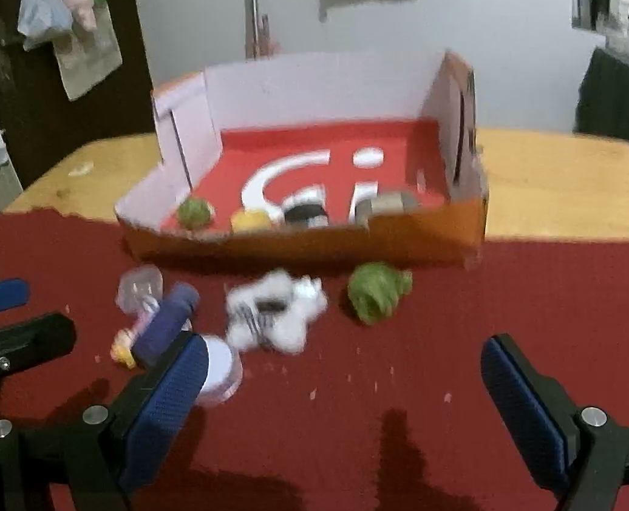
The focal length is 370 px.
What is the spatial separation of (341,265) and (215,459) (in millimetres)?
151

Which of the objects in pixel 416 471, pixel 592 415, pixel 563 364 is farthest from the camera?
pixel 563 364

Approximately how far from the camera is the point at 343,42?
1.18 meters

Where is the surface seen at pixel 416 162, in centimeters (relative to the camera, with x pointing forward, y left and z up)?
(35.6, -10.1, 9.3)

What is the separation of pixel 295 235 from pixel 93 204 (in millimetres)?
327

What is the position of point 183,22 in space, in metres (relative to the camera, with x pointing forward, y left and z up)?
(1.281, 0.572, 0.961)

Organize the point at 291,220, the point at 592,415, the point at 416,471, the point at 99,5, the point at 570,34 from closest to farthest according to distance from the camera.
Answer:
the point at 592,415 < the point at 416,471 < the point at 291,220 < the point at 570,34 < the point at 99,5

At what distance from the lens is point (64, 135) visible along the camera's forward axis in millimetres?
1096

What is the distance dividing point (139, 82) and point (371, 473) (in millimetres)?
1757

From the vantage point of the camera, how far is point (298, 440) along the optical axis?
0.540 feet

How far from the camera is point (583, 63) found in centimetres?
92.5

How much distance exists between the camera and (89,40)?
1062mm

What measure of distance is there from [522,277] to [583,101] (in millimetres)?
1275

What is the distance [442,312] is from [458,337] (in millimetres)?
21

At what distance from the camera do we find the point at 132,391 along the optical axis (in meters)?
0.08

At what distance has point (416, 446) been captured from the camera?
5.99 inches

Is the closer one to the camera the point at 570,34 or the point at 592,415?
the point at 592,415

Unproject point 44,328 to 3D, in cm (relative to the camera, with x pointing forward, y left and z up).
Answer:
(12.2, 11.0, -3.1)

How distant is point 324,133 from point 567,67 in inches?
45.14

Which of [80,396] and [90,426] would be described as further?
[80,396]

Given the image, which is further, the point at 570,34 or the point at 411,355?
the point at 570,34

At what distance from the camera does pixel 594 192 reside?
0.958 ft

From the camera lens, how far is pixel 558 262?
224 mm
